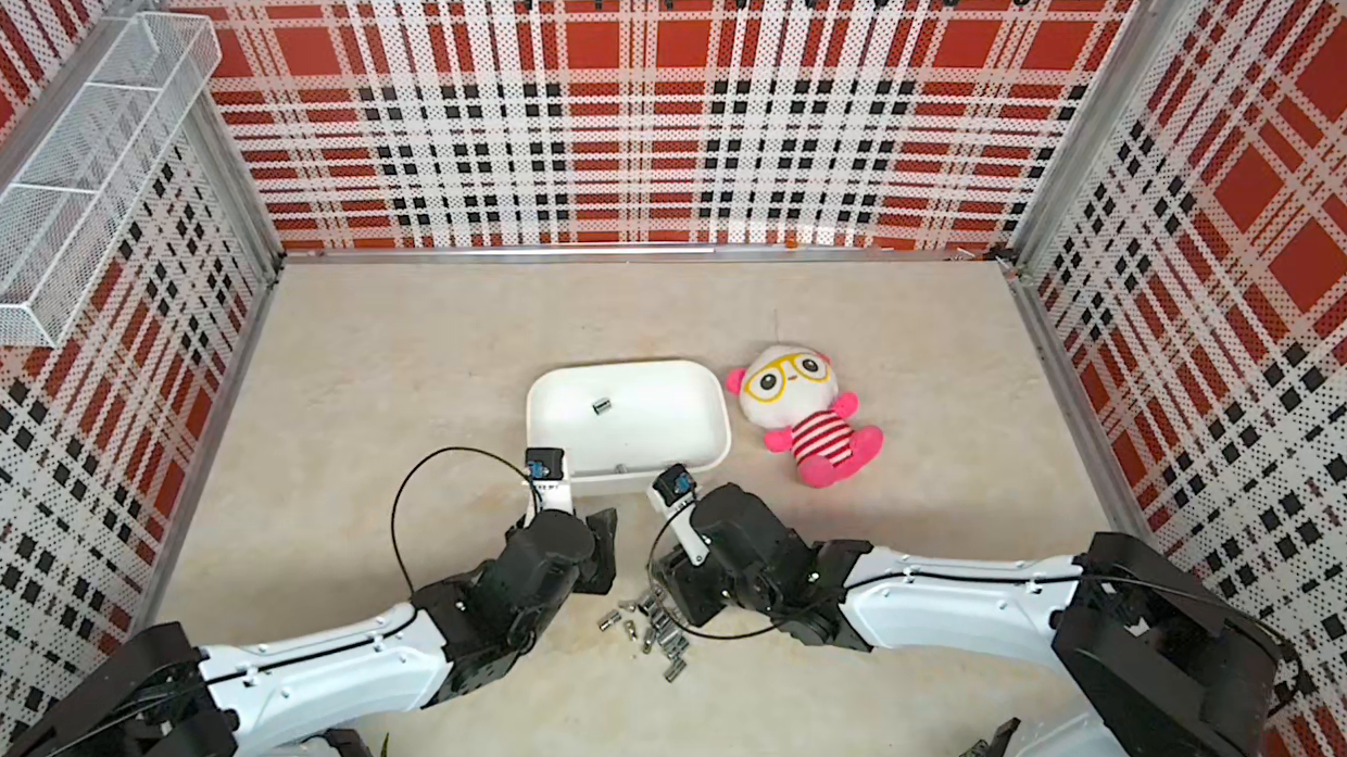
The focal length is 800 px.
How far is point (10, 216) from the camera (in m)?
0.697
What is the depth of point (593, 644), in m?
0.859
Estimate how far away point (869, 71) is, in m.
1.048
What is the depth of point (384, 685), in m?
0.544
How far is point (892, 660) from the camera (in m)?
0.849
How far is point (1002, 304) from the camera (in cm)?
120.2
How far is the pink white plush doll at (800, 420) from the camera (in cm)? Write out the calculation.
Edge pixels: (764, 447), (837, 393)
Actual size ≈ 11.5 cm
Size in pixels = √((837 - 764)² + (447 - 393)²) = 91 px
Distance from the camera = focal length × actual size / size in pixels = 800 × 11.5 / 91 = 101.1 cm
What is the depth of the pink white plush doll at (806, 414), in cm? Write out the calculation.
Edge pixels: (759, 350), (854, 479)
Actual size ≈ 19.2 cm
Size in pixels = √((854 - 759)² + (479 - 350)²) = 160 px
Distance from the camera = focal length × actual size / size in pixels = 800 × 19.2 / 160 = 96.0 cm
